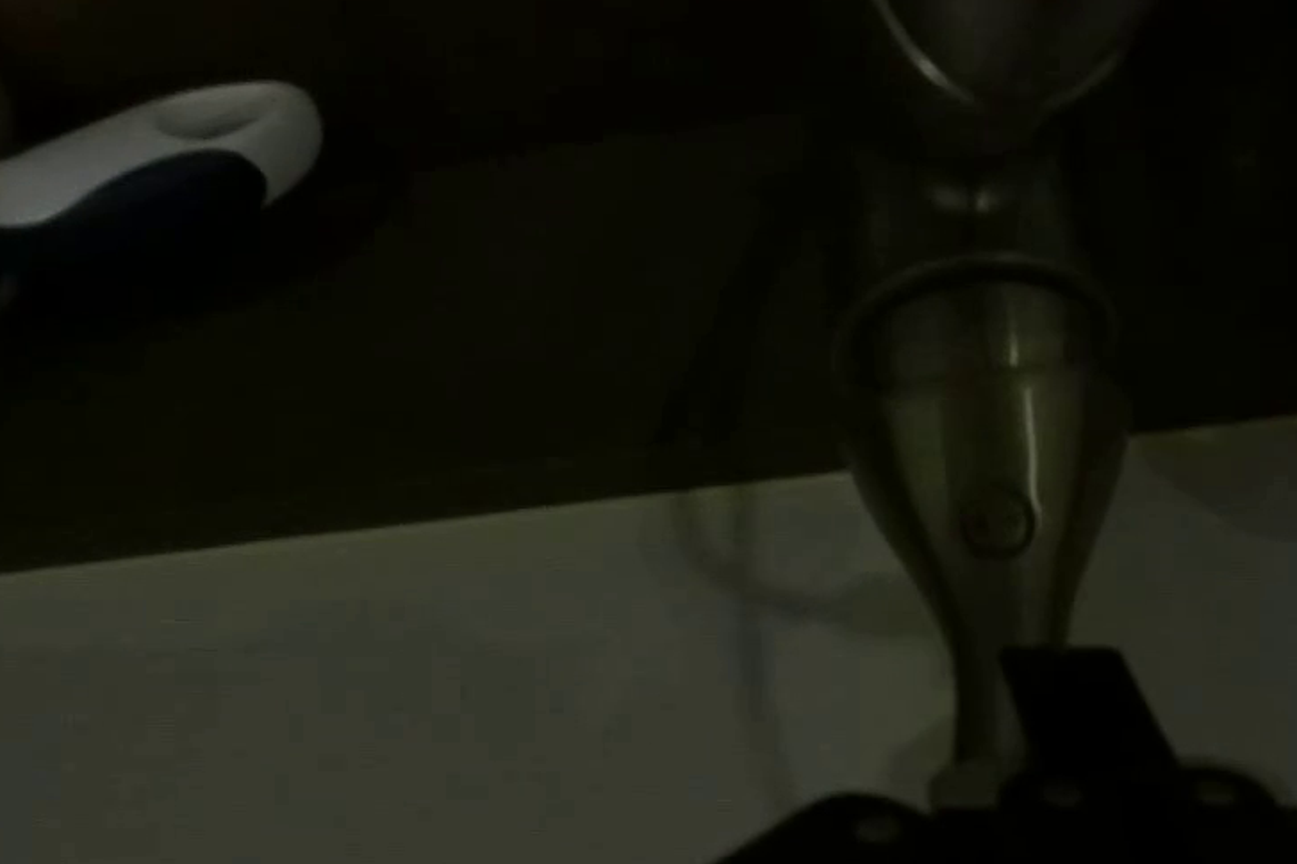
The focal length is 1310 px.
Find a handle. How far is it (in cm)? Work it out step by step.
Location: (161, 174)
Endpoints: (67, 135), (90, 256)
Size in pixels = sqrt((90 - 67)^2 + (256 - 135)^2) = 123 px
True size ≈ 2.8 cm
Distance from the camera = focal length * true size / size in pixels = 1310 * 2.8 / 123 = 29.8 cm
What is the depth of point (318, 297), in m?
0.380
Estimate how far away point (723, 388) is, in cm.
36.1
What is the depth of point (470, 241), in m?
0.378
